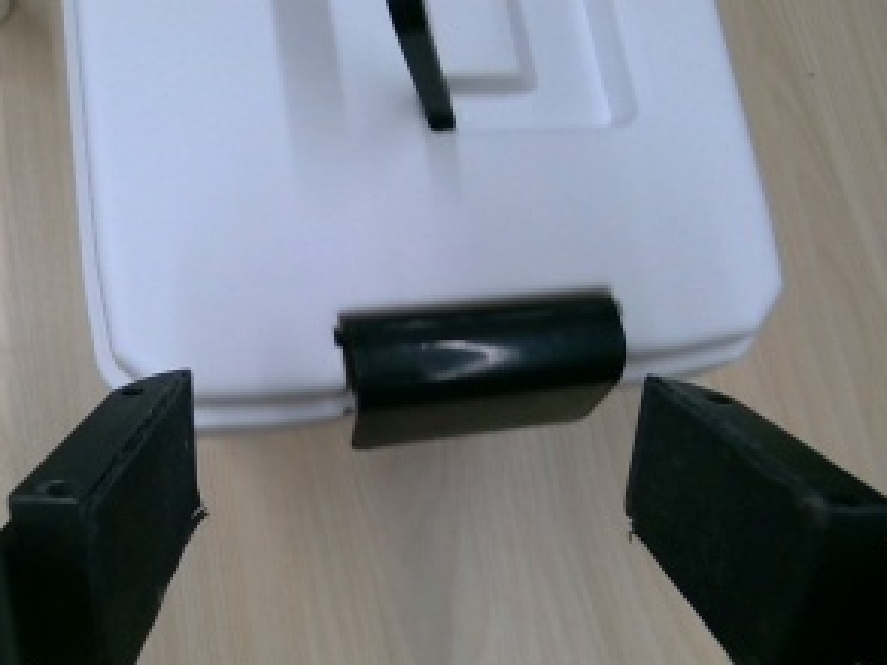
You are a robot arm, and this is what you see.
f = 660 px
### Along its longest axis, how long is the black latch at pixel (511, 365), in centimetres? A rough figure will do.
Approx. 7 centimetres

